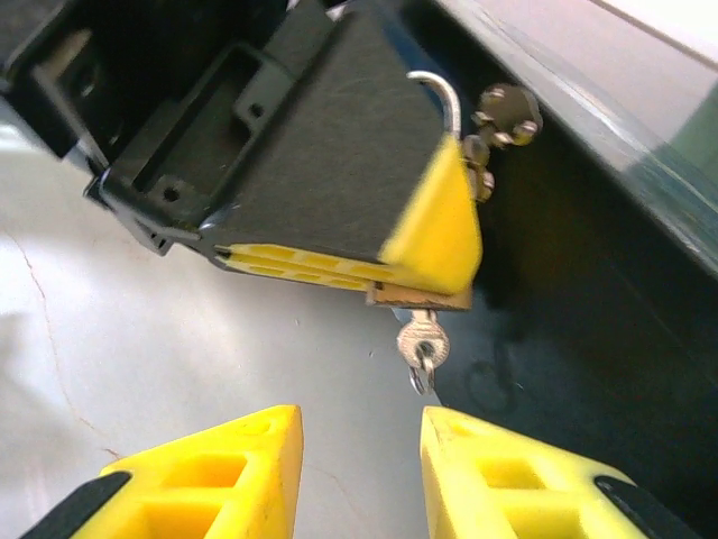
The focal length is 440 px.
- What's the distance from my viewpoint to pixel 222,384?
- 21.8 cm
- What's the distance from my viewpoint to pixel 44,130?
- 7.2 cm
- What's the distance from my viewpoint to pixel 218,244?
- 9.2 cm
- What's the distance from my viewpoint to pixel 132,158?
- 8.3 cm
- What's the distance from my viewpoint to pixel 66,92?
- 6.6 cm
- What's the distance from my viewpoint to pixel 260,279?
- 25.6 cm
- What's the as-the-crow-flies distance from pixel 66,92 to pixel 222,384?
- 17.5 cm
